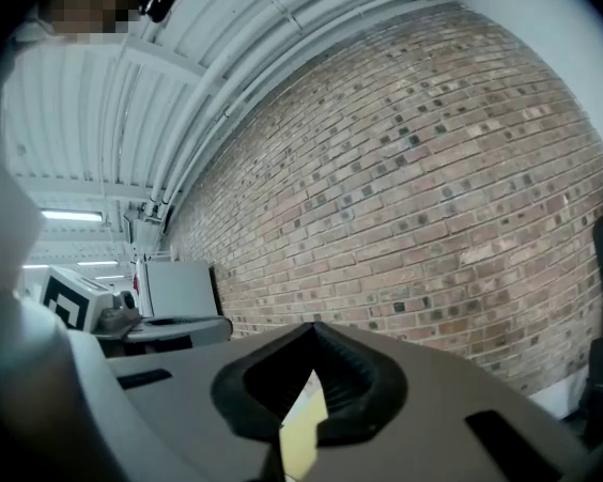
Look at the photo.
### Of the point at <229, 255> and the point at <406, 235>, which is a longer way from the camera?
The point at <229, 255>.

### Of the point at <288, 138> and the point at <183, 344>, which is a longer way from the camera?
The point at <288, 138>.

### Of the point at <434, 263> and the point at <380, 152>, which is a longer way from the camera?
The point at <380, 152>.

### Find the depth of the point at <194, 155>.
Approx. 1.406 meters.

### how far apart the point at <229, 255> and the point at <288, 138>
Approx. 0.942 meters.

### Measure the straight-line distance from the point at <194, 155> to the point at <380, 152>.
Approx. 1.745 meters.

